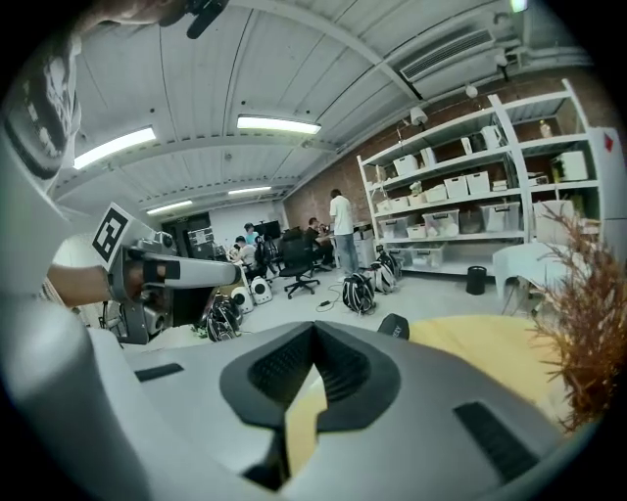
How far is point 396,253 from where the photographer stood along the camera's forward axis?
6.529 ft

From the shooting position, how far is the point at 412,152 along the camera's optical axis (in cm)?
167.4

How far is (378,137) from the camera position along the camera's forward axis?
223.0cm

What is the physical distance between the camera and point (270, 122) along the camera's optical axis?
4.889 feet

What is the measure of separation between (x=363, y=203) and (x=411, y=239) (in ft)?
4.937

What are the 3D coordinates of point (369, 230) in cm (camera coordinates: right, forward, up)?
(109.4, 274.1, 32.8)

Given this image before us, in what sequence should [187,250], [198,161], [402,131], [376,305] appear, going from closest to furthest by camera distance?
[376,305] < [402,131] < [198,161] < [187,250]

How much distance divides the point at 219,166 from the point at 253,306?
2.961m

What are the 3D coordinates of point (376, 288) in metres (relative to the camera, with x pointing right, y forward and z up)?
(0.829, 1.807, -0.534)

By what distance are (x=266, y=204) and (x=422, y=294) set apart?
5.502 m

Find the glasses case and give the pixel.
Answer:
[396,326]

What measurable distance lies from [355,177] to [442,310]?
2843mm

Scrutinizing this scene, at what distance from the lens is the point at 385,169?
2.059 metres

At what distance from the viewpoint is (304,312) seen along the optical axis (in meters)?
1.800

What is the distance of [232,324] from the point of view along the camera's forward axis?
54.00 inches

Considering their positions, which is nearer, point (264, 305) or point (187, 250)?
point (264, 305)

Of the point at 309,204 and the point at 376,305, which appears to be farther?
the point at 309,204

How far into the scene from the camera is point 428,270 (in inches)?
62.96
